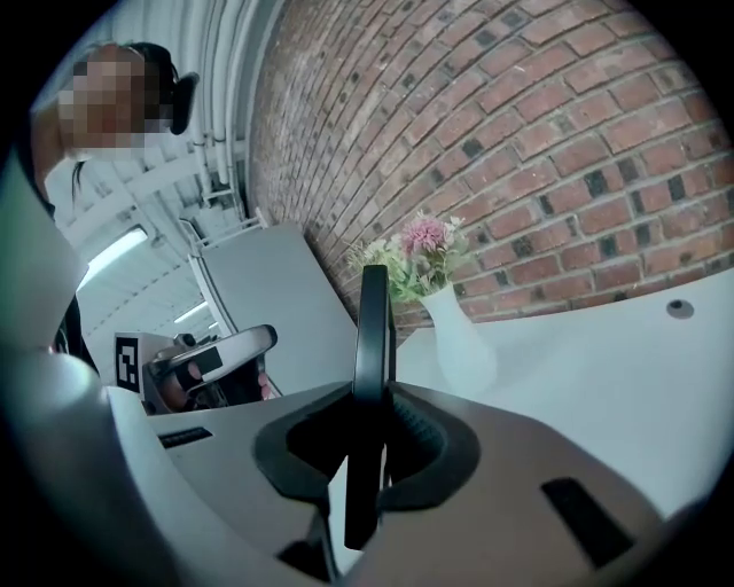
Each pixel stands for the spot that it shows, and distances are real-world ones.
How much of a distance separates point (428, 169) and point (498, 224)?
215 mm

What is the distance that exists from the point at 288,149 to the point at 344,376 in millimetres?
1251

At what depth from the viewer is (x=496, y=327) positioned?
1.335ft

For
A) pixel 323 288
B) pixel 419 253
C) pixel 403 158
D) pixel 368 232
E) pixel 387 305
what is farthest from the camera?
pixel 323 288

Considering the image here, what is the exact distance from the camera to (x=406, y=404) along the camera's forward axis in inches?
3.04

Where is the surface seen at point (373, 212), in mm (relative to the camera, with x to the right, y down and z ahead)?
(10, -289, 565)

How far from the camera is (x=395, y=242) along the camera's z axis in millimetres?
251

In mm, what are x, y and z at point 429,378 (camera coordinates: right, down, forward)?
(142, 200, 388)

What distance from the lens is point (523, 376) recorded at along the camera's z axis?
232 mm

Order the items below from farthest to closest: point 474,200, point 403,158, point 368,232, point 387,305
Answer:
1. point 368,232
2. point 403,158
3. point 474,200
4. point 387,305

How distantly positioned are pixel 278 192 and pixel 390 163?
1.01m

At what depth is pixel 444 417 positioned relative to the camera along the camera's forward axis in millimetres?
61

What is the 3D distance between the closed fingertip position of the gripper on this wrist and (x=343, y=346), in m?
0.82

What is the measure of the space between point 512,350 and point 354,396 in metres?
0.38

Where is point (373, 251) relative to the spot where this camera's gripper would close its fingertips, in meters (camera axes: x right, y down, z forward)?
(0.011, -0.120, 0.150)

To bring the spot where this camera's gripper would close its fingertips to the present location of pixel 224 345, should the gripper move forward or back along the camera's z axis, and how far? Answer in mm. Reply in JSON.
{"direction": "forward", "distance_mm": 24}

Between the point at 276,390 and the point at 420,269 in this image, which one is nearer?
the point at 420,269

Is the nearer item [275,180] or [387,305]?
[387,305]

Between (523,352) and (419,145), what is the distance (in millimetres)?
530

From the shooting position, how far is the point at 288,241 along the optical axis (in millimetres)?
855

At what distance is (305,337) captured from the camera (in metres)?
0.80

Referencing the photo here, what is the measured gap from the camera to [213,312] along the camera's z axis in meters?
0.61

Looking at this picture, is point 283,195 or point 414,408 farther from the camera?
point 283,195

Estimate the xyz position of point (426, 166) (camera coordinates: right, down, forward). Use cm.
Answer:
(13.9, -32.5, 36.7)

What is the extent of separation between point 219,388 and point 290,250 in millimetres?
822

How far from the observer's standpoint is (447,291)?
24.8 cm

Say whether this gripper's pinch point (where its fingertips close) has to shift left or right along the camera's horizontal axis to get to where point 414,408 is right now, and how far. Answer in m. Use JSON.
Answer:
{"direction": "right", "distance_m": 0.027}
